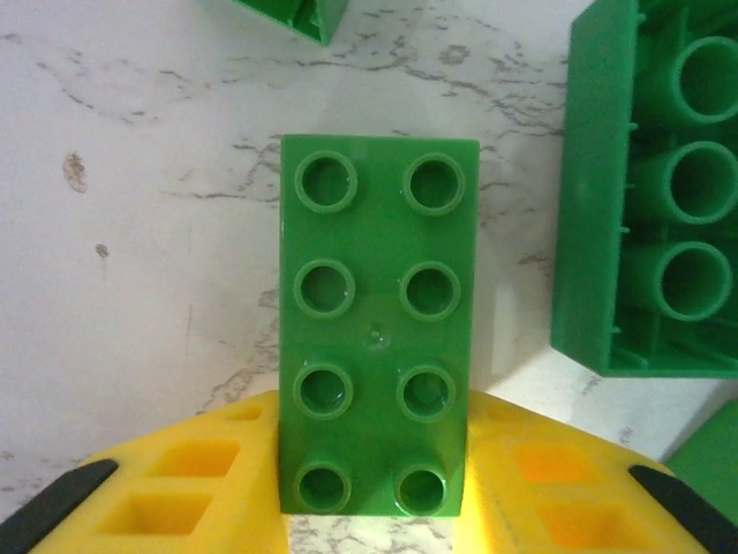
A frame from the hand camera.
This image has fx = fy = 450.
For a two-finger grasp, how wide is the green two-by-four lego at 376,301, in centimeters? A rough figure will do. It's about 3 cm across.
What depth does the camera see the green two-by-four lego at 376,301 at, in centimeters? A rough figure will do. It's 7 cm away.
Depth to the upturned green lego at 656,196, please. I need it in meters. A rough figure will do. About 0.07 m from the camera.
